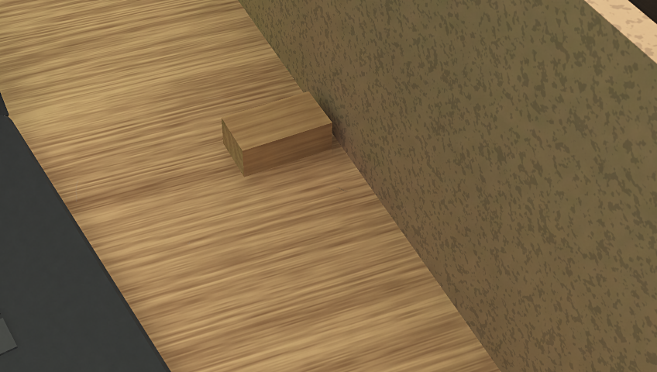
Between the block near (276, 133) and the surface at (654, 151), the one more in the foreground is the surface at (654, 151).
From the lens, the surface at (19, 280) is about 39.4 cm away.
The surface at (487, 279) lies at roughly 36.8 cm from the camera.
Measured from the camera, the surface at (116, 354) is 37.0 cm away.
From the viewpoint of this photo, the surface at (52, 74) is 50.9 cm away.
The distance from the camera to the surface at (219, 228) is 43.3 cm.
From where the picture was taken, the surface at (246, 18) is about 54.7 cm away.
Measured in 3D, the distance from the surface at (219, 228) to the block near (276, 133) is 5.3 cm.
